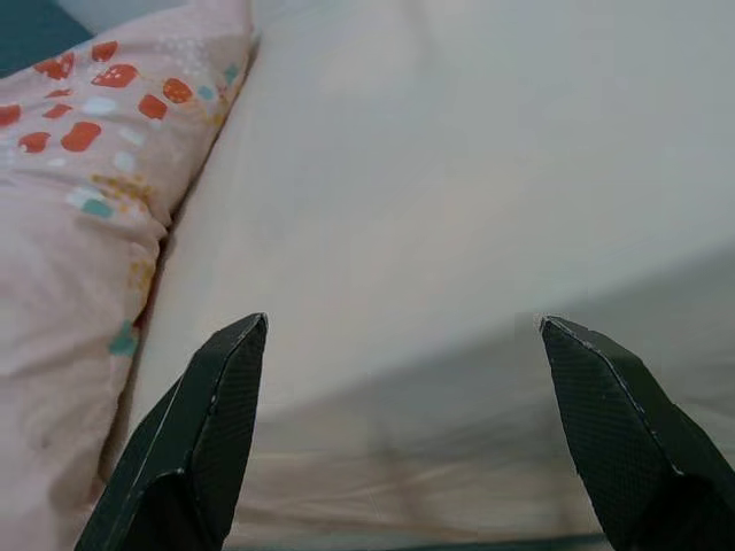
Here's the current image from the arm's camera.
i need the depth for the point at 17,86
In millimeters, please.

439 millimeters

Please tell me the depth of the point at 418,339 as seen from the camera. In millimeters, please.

179 millimeters

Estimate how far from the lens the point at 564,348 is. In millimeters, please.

101 millimeters

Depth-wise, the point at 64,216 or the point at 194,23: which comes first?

The point at 64,216

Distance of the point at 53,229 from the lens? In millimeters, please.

331 millimeters

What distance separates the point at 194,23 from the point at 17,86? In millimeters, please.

204 millimeters

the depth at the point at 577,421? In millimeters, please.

94 millimeters

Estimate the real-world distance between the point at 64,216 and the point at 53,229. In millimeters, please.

15 millimeters

